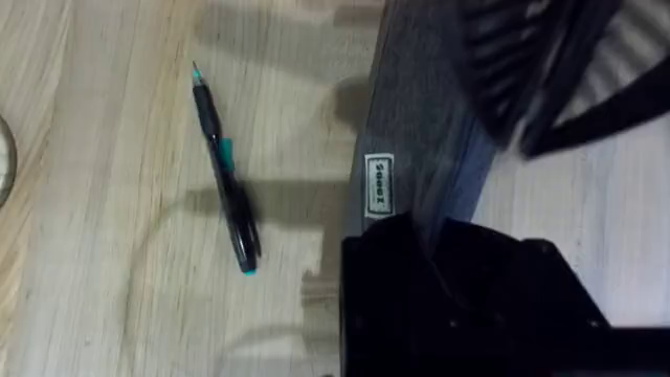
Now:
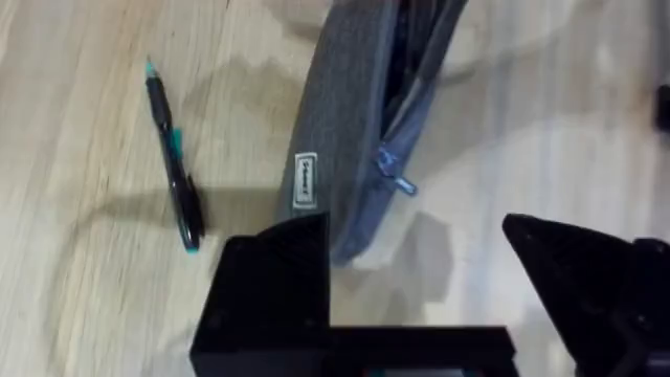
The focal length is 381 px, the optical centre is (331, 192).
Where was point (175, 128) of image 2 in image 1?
[225, 139]
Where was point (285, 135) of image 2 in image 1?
[343, 137]
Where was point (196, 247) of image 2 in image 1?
[252, 268]
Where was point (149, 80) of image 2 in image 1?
[196, 88]
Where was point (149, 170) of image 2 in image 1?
[201, 185]
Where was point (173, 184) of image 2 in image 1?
[225, 199]
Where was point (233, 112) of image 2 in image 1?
[285, 115]
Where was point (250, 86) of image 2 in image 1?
[302, 84]
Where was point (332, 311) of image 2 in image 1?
hidden
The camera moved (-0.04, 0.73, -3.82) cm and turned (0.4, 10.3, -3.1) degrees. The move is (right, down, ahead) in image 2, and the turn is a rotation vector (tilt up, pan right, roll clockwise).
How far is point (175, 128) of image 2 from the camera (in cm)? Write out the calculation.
In image 1: (225, 139)
Lens distortion: small
With the camera's turn undone = (225, 139) rotated by (-0.4, -10.3, 3.1) degrees = (150, 130)
Parallax in x = 150 - 175 = -25 px
Pixels from centre = 150 - 331 = -181 px
Depth = (focal length × move right - pixels from centre × move ahead) / parallax = (381 × (-0.04) - (-181) × (-3.82)) / (-25) = (-15.24 - 691.42) / (-25) = -706.66 / (-25) = 28.3 cm
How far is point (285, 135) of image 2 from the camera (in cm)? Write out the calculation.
In image 1: (343, 137)
Lens distortion: small
With the camera's turn undone = (343, 137) rotated by (-0.4, -10.3, 3.1) degrees = (277, 138)
Parallax in x = 277 - 285 = -8 px, too small to triangulate
Depth ≈ 29.7 cm
